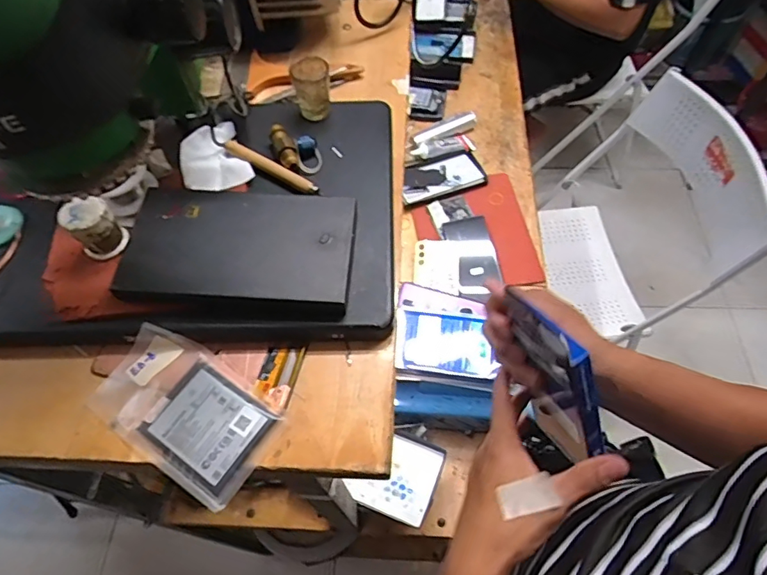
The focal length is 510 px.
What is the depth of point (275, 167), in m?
0.458
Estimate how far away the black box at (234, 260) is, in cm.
41.2
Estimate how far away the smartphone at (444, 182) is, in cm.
100.1
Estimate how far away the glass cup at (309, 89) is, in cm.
49.9
